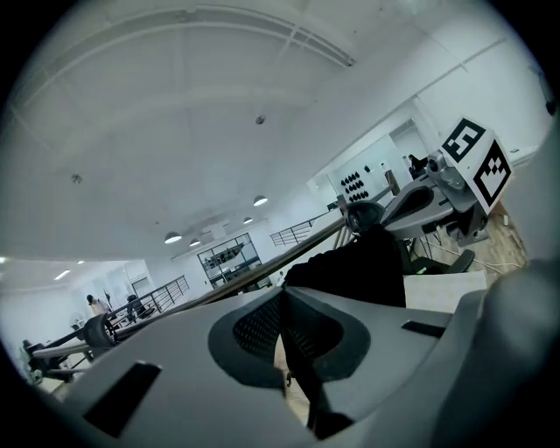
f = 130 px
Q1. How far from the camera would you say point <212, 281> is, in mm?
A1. ~5975 millimeters

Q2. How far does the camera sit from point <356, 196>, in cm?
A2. ~452.8 centimeters

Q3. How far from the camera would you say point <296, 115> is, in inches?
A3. ~105.3 inches

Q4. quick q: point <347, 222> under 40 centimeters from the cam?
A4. No

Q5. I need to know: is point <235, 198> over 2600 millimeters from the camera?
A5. Yes

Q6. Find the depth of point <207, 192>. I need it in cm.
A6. ~376.2 centimeters

